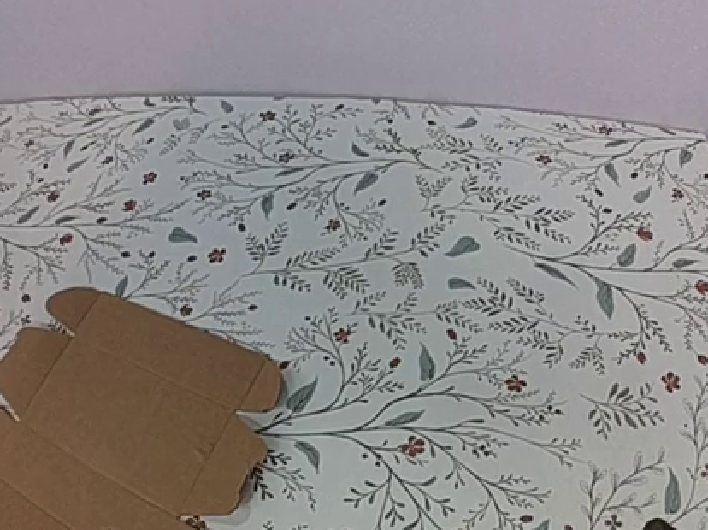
In this image, is pixel x=623, y=188 over 100 cm away from the camera? Reply YES or NO.
NO

camera to pixel x=147, y=224 distance pls
(in cm) Digits only.
54.3

How much distance separates the camera from pixel x=238, y=286? (in cm) Digits only.
49.0

Depth estimate for pixel x=507, y=2, please. (in cm) Digits only.
51.3

Is pixel x=330, y=313 located more distant from the camera compared to pixel x=435, y=16? Reply YES or NO.
NO

quick q: pixel x=649, y=55 under 100 cm from the cam? Reply YES or NO.
YES

